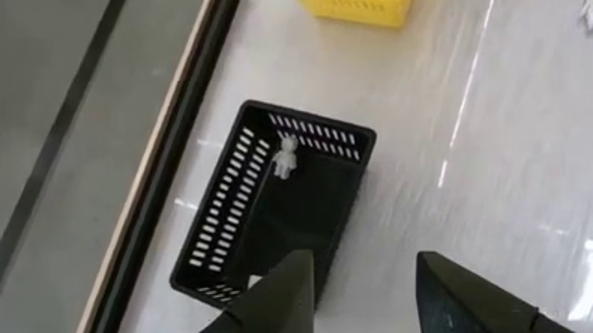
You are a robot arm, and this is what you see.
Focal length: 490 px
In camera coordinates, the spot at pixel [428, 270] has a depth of 93 mm.
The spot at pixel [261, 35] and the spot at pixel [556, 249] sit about 317 mm from each other.
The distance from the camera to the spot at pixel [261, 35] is 472 mm.
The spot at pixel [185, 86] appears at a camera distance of 466 mm.
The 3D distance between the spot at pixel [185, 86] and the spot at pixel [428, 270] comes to 406 mm.
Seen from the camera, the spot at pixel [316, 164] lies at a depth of 404 mm.
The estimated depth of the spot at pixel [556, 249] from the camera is 330 mm.
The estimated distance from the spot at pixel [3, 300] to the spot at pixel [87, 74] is 792 mm.
